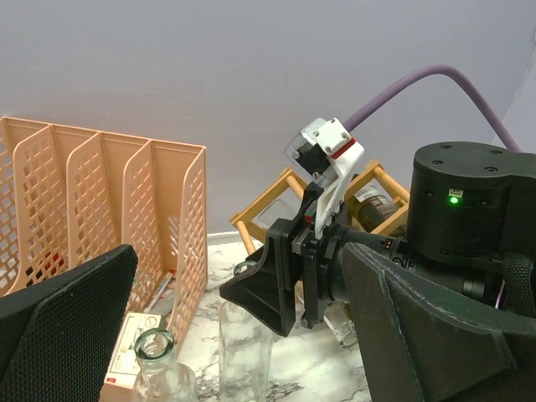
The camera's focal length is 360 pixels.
Left or right of the claw is the organizer located at (76,190)? Answer in a sentence.

The side of the gripper that the organizer located at (76,190) is on is the left.

